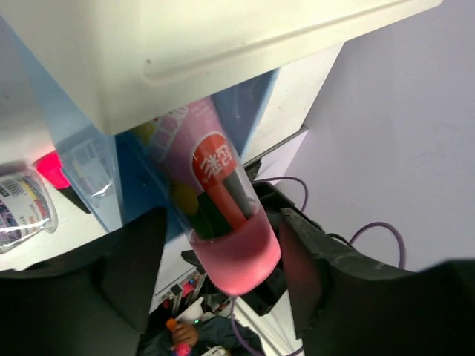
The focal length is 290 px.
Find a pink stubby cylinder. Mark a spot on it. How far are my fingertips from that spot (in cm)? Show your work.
Where the fingertips would meet: pixel (221, 213), depth: about 14.9 cm
Pink stubby cylinder: pixel (230, 233), depth: about 13.0 cm
Ahead = object depth - fingertip depth = 13.0 - 14.9 = -1.9 cm
Right of the fingertips: about 0.5 cm
Down from the fingertips: about 0.7 cm
Total distance = sqrt(ahead^2 + right^2 + down^2) = sqrt((-1.9)^2 + 0.5^2 + 0.7^2) = 2.1 cm
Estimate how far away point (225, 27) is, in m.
0.068
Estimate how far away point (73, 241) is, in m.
0.372
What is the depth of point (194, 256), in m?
0.344
